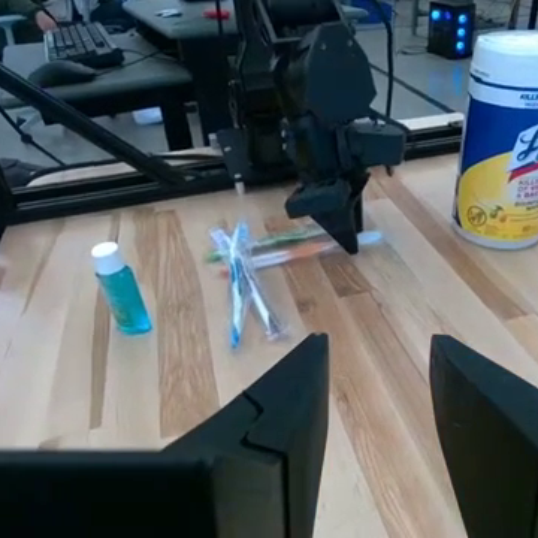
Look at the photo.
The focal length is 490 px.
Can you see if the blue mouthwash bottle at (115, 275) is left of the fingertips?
Yes
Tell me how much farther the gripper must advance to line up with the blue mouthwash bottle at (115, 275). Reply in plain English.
Counting only the direction the gripper points, the blue mouthwash bottle at (115, 275) is ahead of the jaw tips by 29.5 centimeters.
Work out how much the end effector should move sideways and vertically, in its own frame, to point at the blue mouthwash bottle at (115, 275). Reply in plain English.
In the gripper's frame, pointing the fingers straight at the blue mouthwash bottle at (115, 275) calls for a shift of 20.0 centimeters left and 9.4 centimeters down.
